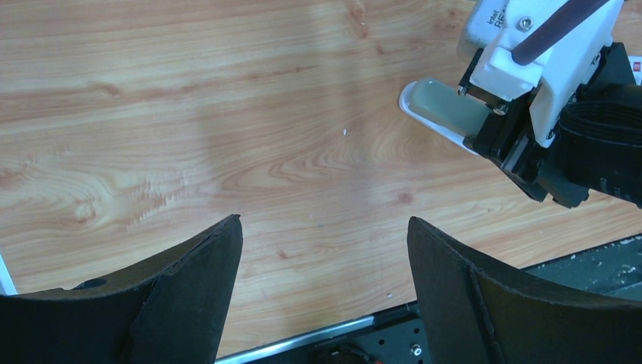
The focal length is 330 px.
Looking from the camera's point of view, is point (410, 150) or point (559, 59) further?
point (410, 150)

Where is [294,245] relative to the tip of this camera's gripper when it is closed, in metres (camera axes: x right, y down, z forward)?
(-0.030, 0.040, 0.161)

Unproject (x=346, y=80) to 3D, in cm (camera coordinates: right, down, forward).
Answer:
(1.7, -9.3, 29.2)

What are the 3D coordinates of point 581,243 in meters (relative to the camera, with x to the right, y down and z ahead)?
(0.305, 0.070, 0.388)

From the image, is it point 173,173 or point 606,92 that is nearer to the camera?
point 606,92

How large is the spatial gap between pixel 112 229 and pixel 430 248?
10.55 inches

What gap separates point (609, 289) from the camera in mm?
407

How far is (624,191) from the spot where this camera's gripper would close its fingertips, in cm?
14.9

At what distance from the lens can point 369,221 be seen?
323mm

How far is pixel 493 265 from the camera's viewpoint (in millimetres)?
90

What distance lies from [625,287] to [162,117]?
22.24 inches

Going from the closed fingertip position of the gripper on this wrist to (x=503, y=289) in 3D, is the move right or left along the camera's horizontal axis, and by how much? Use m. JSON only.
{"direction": "right", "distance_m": 0.040}

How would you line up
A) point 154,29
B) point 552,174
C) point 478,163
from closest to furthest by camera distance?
point 552,174, point 154,29, point 478,163

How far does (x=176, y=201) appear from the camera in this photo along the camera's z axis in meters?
0.280

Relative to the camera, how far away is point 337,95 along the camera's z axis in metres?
0.292

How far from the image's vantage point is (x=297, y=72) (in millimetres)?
281

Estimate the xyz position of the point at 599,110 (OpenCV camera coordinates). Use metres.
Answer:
(0.136, -0.037, 0.162)

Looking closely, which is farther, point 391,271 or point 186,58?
point 391,271

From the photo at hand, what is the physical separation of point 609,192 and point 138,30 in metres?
0.327

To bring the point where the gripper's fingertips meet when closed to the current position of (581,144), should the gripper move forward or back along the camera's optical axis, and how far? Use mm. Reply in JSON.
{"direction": "forward", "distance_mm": 20}

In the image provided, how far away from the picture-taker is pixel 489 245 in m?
0.359

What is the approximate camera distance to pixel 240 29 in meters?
0.265

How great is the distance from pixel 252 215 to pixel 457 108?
0.198 meters

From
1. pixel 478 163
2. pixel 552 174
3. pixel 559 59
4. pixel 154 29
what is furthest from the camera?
pixel 478 163

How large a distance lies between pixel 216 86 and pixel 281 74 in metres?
0.055

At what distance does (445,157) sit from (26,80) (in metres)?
0.356

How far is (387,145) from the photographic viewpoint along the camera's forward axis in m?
0.312
